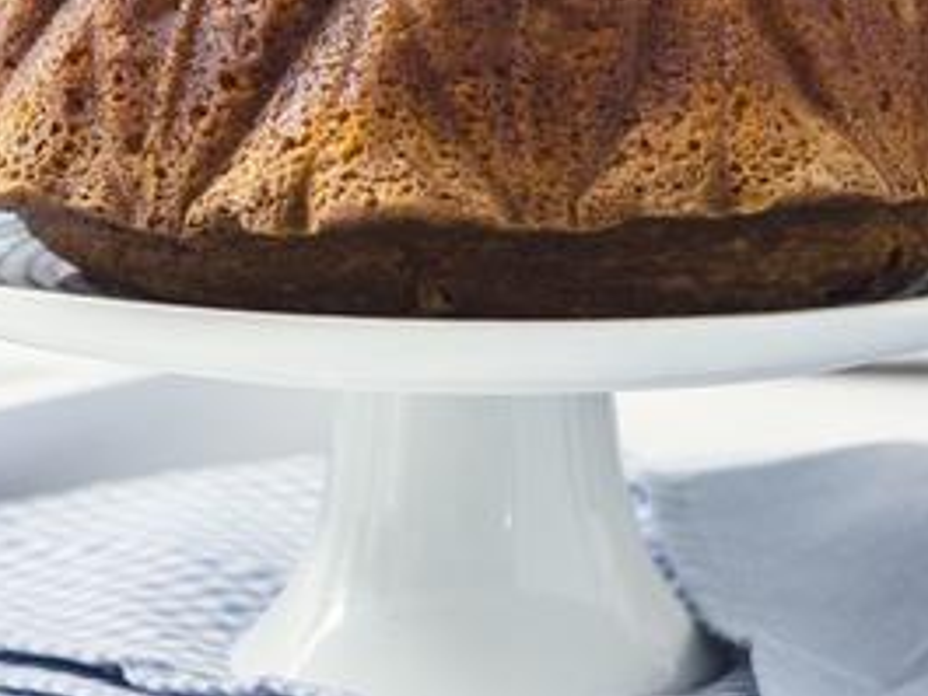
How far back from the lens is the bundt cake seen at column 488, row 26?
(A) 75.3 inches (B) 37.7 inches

B

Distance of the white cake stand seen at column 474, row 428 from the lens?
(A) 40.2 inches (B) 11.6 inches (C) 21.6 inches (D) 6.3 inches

A

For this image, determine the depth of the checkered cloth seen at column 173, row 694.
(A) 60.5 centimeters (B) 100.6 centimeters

B

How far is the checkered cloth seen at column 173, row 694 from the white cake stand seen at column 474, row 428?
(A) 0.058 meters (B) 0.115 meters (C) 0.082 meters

C

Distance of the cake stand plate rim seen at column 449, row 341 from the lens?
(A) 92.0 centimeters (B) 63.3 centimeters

A

